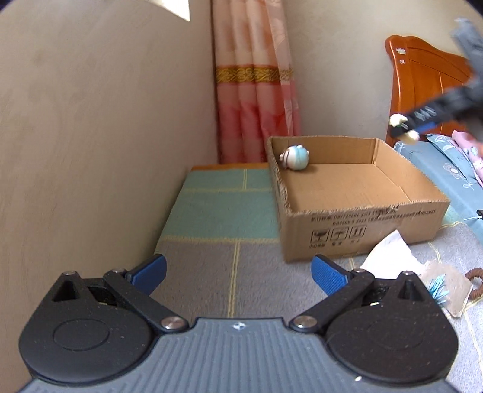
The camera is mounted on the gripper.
The blue-and-white soft toy measures 2 in across.
The camera depth at the cardboard box is 14 in.
